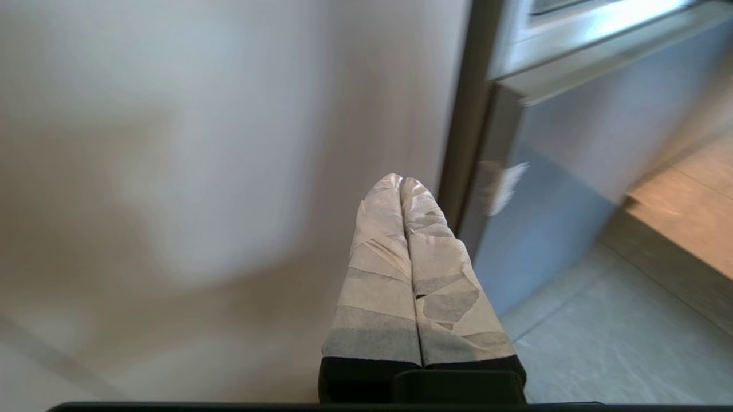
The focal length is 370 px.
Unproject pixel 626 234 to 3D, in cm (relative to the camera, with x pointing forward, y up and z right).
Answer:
(127.2, -8.8, 88.9)

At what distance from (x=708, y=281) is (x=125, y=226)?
1.522 metres

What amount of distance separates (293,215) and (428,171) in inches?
8.19

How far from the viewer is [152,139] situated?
0.293m

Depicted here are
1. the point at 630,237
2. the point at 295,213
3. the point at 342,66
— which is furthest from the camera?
the point at 630,237

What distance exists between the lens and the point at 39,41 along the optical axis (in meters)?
0.222

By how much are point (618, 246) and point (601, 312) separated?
281 mm

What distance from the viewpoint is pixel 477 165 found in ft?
1.760

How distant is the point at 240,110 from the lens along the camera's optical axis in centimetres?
32.0

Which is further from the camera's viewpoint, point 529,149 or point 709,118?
point 709,118

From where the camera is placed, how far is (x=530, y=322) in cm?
107.0

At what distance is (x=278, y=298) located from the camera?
1.739ft

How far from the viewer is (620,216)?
4.347 ft

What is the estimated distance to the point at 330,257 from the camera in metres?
0.542

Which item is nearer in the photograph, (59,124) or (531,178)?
(59,124)

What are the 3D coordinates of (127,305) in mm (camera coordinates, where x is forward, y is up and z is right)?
(383, -98, -242)

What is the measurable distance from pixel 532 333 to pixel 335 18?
40.22 inches

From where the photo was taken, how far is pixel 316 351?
71.5 centimetres

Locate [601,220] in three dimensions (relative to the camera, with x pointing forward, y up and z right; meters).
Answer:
(1.001, -0.029, 0.633)

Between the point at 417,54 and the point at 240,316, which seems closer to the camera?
the point at 417,54

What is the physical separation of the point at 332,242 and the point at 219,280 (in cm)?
15.4

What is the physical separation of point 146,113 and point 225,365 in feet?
1.379

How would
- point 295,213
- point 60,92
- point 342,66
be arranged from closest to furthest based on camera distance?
1. point 60,92
2. point 342,66
3. point 295,213
